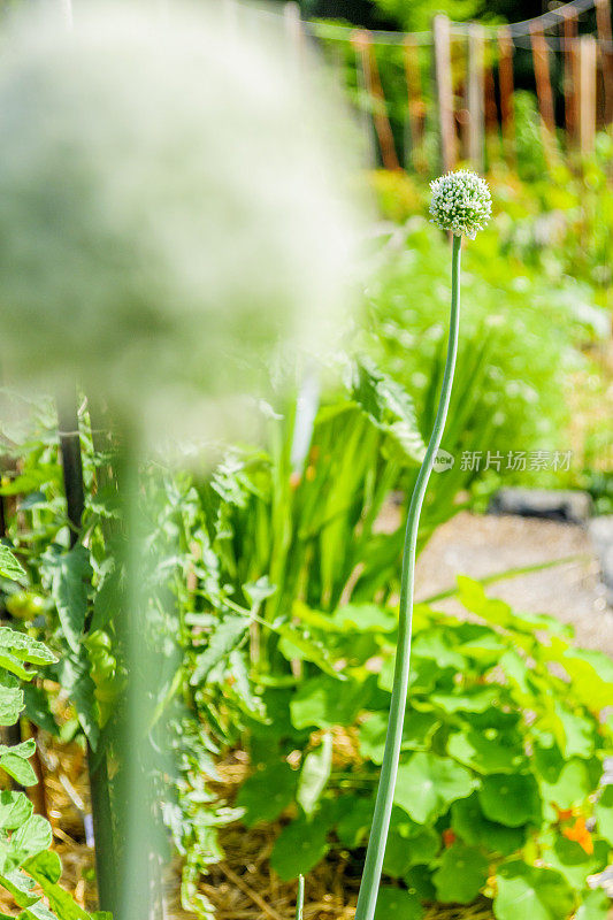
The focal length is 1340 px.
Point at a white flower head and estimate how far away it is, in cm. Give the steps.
Location: (461, 202)
Opposite edges: (451, 173), (472, 238)
Size in pixels = √((472 - 451)² + (238 - 173)²) = 68 px
True size ≈ 6.0 cm
Distance from the camera = focal length · true size / size in pixels = 1340 · 6.0 / 68 = 118.2 cm
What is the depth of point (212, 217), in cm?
95.8
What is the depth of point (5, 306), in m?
0.98
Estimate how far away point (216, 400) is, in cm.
103.2
